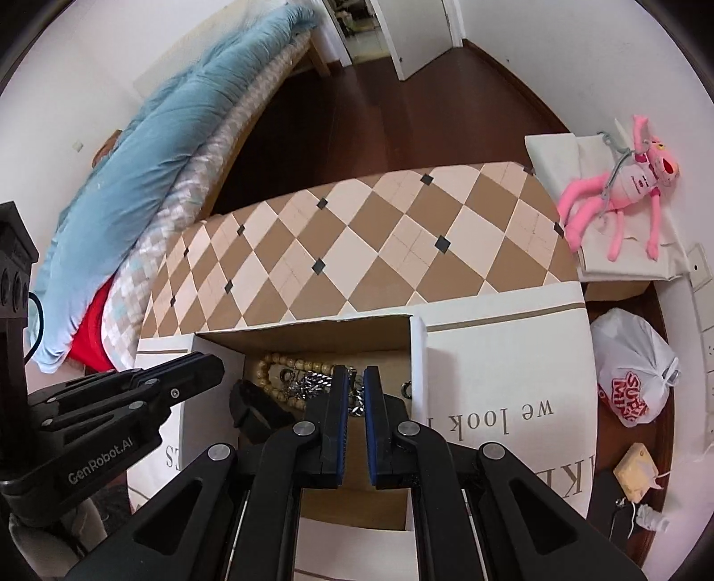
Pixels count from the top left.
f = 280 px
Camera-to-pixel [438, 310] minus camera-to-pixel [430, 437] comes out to 5.7 in.
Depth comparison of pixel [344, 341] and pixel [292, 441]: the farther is pixel [344, 341].
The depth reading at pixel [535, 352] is 7.0 in.
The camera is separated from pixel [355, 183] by 11.7 in.
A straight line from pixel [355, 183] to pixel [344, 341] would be 7.7 in long.
